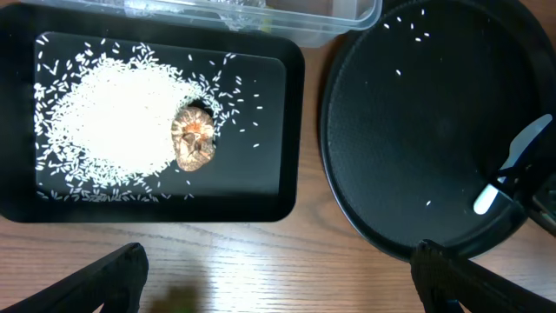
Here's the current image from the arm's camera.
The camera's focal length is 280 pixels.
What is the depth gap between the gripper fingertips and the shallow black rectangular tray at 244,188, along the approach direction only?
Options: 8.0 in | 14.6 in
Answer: 8.0 in
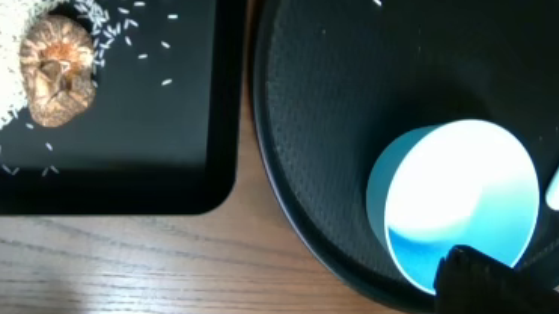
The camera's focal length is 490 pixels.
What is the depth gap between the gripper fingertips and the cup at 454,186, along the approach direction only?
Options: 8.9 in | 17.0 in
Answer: 8.9 in
